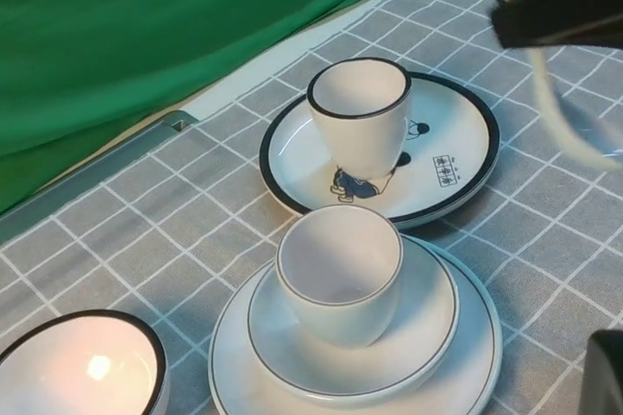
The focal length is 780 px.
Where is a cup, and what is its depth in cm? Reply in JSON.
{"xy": [360, 101], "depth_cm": 57.5}
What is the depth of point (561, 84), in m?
0.670
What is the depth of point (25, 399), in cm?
45.8
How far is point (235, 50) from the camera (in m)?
0.745
